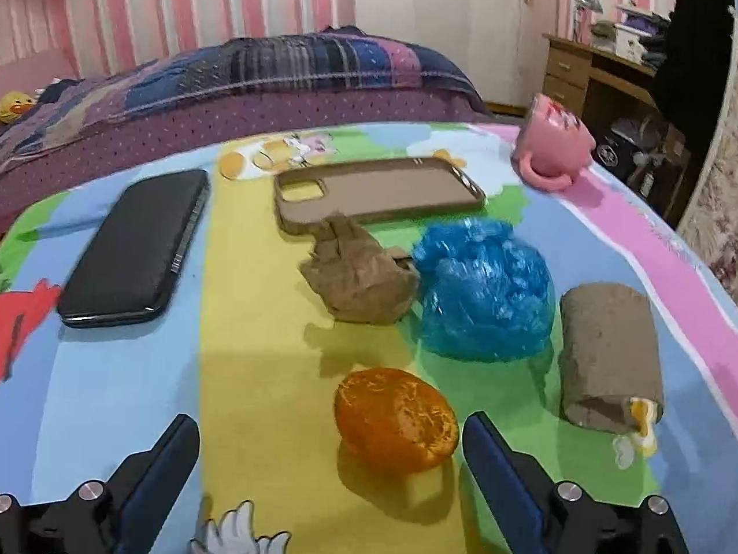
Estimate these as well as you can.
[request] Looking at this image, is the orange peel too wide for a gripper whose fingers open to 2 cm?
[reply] yep
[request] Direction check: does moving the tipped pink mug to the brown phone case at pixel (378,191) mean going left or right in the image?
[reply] left
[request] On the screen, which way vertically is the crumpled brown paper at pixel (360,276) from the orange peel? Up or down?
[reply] up
